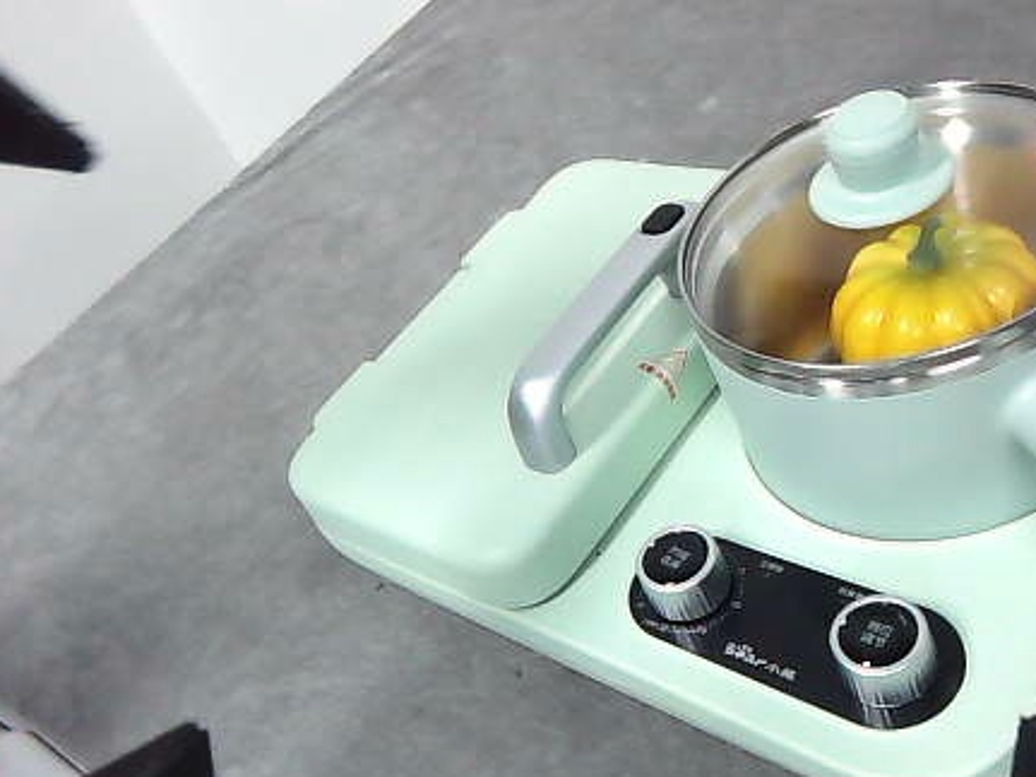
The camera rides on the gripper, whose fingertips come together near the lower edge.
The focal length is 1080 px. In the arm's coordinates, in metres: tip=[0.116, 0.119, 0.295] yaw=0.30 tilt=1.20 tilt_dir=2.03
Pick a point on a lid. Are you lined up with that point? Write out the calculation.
Lid: pixel (1015, 157)
Spot straight below the gripper: below the picture
Gap right in the picture ≈ 0.104 m
Gap up in the picture ≈ 0.302 m
Picture right, in the arm's axes = (cos(yaw), sin(yaw)) = (cos(0.30), sin(0.30)) = (0.955, 0.296)
Picture up, in the arm's axes = (-sin(yaw), cos(yaw)) = (-0.296, 0.955)
Move = gap right × picture right + gap up × picture up = 0.104 × (0.955, 0.296) + 0.302 × (-0.296, 0.955) = (0.010, 0.319) m
Target = tip + move = (0.116, 0.119) + (0.010, 0.319) = (0.126, 0.438) m
Length of the move = √(0.010² + 0.319²) = 0.319 m
Lined up (within 0.02 m)? 0.319 ≥ 0.02, so no
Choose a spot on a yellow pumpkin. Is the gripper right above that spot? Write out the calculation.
Yellow pumpkin: pixel (953, 277)
Spot straight below the gripper: below the picture
Gap right in the picture ≈ 0.073 m
Gap up in the picture ≈ 0.284 m
Picture right, in the arm's axes = (cos(yaw), sin(yaw)) = (cos(0.30), sin(0.30)) = (0.955, 0.296)
Picture up, in the arm's axes = (-sin(yaw), cos(yaw)) = (-0.296, 0.955)
Move = gap right × picture right + gap up × picture up = 0.073 × (0.955, 0.296) + 0.284 × (-0.296, 0.955) = (-0.014, 0.293) m
Target = tip + move = (0.116, 0.119) + (-0.014, 0.293) = (0.102, 0.412) m
Length of the move = √((-0.014)² + 0.293²) = 0.293 m
Lined up (within 0.02 m)? 0.293 ≥ 0.02, so no
